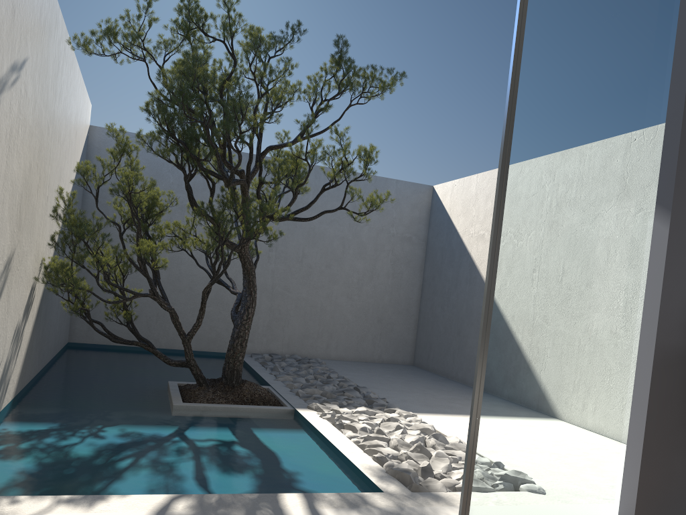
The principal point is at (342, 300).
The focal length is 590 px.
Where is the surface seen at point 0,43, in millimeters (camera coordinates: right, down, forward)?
(-1770, -1328, 3061)

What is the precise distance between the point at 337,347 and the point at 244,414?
3.89 meters

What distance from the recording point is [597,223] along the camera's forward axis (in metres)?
2.86

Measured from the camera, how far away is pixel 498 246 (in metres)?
2.68

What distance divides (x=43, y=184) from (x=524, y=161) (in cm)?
376

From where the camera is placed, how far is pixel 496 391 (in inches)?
107

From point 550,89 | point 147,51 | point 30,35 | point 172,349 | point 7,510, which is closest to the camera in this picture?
point 7,510

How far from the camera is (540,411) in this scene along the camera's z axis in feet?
9.23

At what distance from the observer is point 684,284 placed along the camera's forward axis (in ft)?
9.53

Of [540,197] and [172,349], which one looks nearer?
[540,197]

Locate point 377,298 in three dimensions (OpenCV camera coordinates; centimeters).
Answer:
(51, -3, 884)

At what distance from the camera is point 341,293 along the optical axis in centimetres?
866

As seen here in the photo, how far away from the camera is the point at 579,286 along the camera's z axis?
284 cm

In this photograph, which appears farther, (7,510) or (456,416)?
(456,416)

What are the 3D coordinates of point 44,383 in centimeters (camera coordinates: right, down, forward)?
(-261, 73, 518)

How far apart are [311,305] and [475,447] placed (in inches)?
234

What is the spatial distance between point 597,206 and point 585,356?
0.73 meters

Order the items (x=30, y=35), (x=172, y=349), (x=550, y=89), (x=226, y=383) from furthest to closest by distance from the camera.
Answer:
(x=172, y=349) > (x=226, y=383) > (x=30, y=35) > (x=550, y=89)

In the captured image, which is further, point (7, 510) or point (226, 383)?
point (226, 383)

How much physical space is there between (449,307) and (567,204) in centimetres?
544

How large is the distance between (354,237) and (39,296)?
182 inches

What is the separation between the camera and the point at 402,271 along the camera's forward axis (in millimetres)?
8937

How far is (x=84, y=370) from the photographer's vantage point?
600 centimetres
